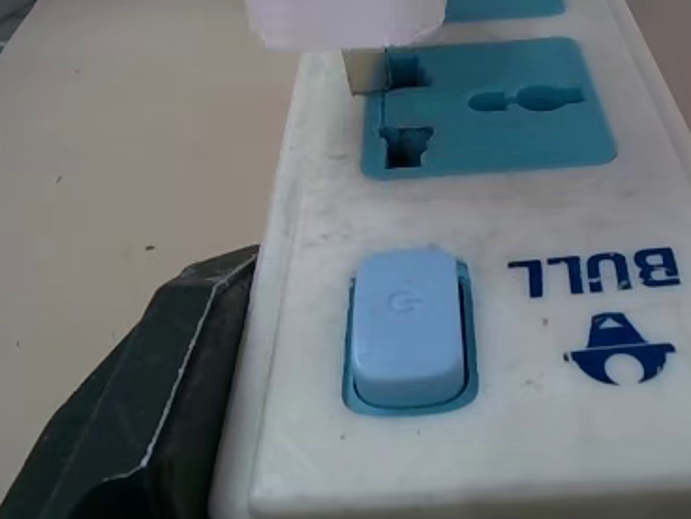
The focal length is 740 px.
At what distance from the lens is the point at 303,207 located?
8.9 cm

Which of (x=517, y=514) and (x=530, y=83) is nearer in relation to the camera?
(x=517, y=514)

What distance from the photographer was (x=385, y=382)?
68mm

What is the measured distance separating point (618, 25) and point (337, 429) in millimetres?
82

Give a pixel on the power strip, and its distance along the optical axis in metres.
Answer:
[504, 262], 0.078 metres

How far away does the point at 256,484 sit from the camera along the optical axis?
0.065 meters

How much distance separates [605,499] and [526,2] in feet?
0.280

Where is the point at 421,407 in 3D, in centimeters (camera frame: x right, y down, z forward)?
(0.7, 1.3, 6.8)

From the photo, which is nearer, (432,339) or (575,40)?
(432,339)

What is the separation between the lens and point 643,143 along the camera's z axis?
3.48 inches

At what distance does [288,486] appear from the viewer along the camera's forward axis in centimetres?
6.5

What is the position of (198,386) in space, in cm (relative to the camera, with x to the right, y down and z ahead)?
(-1.3, 1.1, 6.9)

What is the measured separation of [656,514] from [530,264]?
2.7cm

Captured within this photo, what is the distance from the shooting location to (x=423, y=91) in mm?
102

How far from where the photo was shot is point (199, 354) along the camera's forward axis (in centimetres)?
7.2

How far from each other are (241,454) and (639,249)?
0.045 metres

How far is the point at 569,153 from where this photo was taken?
89 millimetres
